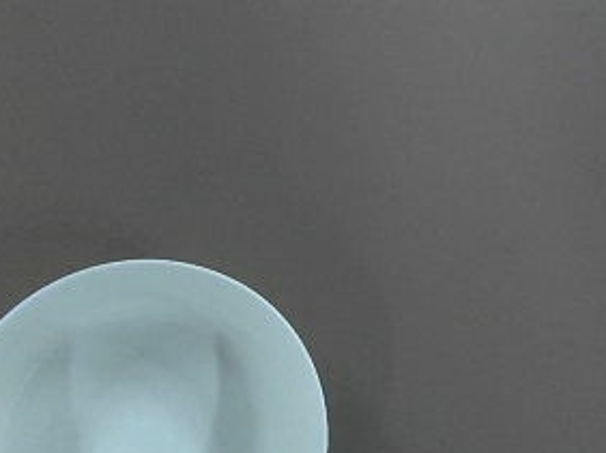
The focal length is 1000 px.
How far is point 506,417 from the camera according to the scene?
41.2 cm

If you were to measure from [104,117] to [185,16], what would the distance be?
0.053 meters

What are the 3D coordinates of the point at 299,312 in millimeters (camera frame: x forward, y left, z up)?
(400, 1, -34)

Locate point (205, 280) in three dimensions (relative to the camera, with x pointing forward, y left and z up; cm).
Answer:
(35.2, 3.3, -1.8)

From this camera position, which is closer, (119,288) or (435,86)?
(119,288)

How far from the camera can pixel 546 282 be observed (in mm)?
426

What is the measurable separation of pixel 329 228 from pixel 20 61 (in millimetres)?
133

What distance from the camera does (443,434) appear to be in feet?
1.329

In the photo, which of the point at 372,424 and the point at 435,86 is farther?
the point at 435,86

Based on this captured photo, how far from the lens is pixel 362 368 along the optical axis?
40.2cm

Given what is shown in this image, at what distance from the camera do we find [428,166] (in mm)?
422

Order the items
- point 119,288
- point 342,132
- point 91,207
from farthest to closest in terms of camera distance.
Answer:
point 342,132 > point 91,207 > point 119,288

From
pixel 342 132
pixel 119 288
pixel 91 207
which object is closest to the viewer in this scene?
pixel 119 288

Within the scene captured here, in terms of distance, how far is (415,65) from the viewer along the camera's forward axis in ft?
1.404

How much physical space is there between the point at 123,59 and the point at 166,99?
22 millimetres

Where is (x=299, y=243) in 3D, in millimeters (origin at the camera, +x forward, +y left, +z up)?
(404, 1, -7)

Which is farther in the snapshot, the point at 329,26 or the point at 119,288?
the point at 329,26

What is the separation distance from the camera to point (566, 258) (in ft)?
1.412

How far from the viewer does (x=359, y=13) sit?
0.426 meters

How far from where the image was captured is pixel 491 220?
0.425m

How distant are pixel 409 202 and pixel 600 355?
10.8 centimetres

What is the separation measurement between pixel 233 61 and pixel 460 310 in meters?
0.139

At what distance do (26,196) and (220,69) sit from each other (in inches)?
3.45
